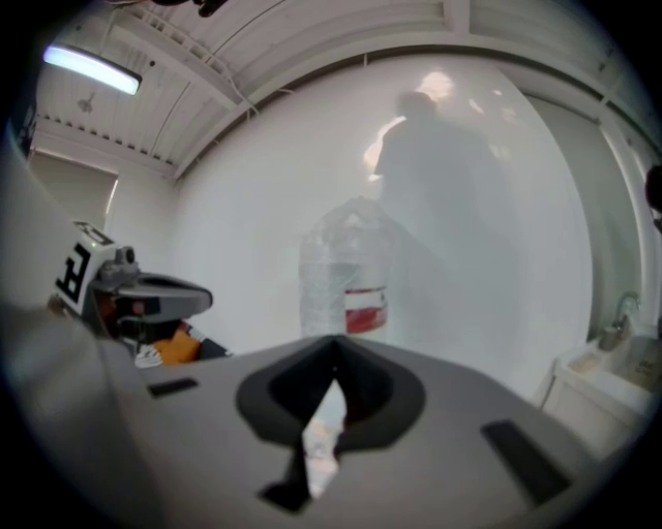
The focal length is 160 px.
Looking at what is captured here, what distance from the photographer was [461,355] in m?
0.384

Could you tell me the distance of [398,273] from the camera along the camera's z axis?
0.508 metres

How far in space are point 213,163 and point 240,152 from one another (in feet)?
2.016

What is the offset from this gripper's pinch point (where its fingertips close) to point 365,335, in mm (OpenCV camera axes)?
(78, 113, 210)

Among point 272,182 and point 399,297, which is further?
point 272,182

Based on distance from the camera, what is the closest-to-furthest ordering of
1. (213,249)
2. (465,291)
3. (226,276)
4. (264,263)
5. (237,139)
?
(465,291), (264,263), (226,276), (213,249), (237,139)

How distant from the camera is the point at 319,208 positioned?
2.211ft

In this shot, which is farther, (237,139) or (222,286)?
(237,139)

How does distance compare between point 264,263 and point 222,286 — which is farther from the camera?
point 222,286

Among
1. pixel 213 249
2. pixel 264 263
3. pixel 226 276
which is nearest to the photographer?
pixel 264 263

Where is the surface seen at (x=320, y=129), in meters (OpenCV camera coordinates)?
(-0.076, -0.748, 0.743)

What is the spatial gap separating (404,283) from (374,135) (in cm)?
67.0

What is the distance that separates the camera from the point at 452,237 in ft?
1.464

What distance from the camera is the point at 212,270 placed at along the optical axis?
1.020m

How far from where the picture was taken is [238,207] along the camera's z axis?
0.952 meters

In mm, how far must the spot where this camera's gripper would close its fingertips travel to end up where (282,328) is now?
678

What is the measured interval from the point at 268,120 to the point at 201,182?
114.5 centimetres

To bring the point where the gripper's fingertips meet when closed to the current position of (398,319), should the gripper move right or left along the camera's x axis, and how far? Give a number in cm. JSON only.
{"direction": "right", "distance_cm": 23.0}

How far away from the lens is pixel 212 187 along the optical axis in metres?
1.229

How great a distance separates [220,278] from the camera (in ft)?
3.124

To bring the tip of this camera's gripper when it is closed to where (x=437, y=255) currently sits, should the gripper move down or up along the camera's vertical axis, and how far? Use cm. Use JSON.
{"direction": "up", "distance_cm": 6.5}

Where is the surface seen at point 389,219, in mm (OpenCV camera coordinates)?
(205, -146, 542)

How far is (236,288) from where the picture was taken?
860 millimetres

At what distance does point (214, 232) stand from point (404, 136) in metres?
1.407

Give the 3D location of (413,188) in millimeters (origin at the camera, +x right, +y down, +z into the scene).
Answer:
(298, -265, 517)

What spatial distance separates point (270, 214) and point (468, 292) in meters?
0.942

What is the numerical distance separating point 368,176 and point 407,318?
568mm
